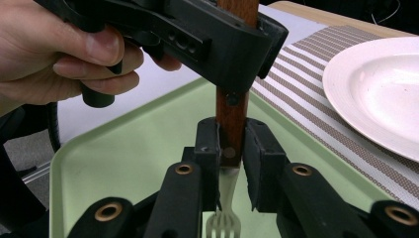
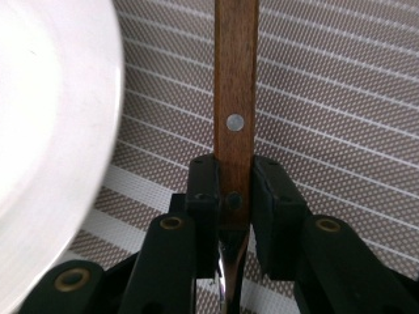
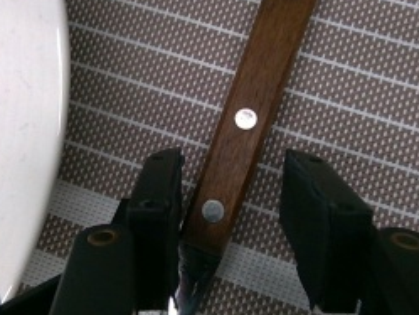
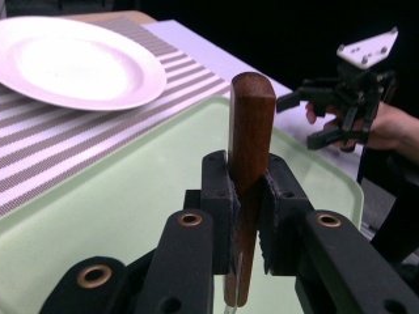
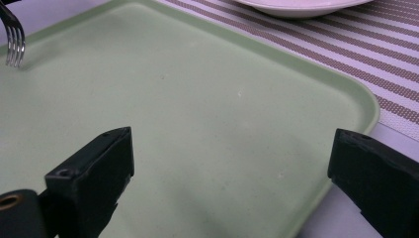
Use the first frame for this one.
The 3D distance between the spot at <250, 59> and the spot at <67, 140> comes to 31.9 cm.
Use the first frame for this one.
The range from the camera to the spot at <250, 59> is 8.3 cm.
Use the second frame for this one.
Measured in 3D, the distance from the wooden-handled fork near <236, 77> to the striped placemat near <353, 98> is 8.2 cm.
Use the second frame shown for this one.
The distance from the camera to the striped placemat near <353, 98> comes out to 13.5 cm.
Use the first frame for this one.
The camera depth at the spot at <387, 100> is 25.1 cm.
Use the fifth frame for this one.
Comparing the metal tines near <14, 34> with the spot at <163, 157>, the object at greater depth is the metal tines near <14, 34>.
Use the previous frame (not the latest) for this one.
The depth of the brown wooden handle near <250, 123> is 7.9 cm.
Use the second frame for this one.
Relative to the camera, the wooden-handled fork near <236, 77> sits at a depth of 8.1 cm.
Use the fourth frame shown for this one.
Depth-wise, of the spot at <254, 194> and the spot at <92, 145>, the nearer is the spot at <254, 194>.
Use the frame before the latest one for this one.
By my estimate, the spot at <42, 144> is 28.3 cm from the camera.
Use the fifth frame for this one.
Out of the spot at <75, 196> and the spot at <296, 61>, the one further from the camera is the spot at <296, 61>.
